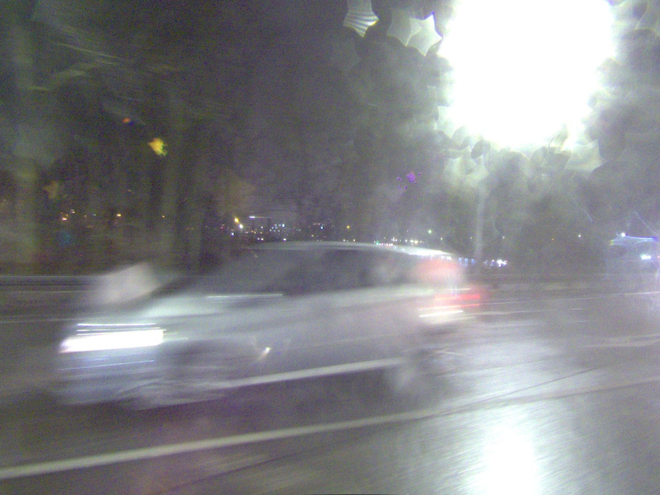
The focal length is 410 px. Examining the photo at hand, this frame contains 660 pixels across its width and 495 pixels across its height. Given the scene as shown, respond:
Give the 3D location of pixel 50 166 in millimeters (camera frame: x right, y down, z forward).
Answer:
(-11043, -3080, 16807)

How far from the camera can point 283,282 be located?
13.9 ft

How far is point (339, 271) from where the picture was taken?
15.8 ft

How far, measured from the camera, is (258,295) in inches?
164

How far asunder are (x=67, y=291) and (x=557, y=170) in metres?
20.0

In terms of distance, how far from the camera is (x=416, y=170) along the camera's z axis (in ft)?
67.7

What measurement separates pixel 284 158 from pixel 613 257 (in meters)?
19.3

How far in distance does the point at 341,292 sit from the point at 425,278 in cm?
116

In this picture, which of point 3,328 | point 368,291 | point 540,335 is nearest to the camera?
point 368,291

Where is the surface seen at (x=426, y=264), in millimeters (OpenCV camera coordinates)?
(1174, 198, 4862)

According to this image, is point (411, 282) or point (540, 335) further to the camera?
point (540, 335)

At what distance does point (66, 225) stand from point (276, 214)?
8.56 m

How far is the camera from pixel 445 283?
4930 mm

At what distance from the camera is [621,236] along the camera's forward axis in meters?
17.5

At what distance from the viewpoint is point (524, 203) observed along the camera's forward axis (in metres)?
22.6

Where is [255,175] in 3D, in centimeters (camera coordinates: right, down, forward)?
(-521, -482, 2885)

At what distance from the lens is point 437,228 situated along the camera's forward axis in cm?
2348

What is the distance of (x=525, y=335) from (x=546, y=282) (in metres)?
9.01

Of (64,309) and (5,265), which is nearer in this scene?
(64,309)

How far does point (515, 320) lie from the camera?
8857mm

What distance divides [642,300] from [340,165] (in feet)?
45.9

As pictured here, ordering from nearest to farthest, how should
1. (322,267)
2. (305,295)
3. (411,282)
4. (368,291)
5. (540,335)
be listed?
(305,295) < (368,291) < (411,282) < (322,267) < (540,335)

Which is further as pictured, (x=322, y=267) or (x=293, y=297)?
(x=322, y=267)
